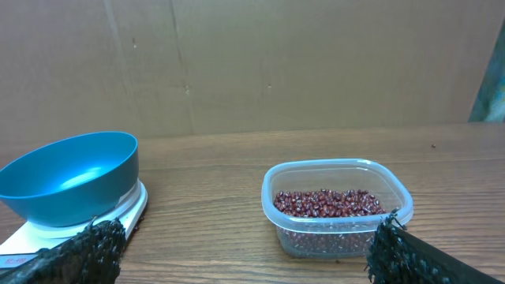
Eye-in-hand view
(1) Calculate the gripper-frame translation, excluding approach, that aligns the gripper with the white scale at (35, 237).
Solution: Left: 0.273 m and down: 0.174 m
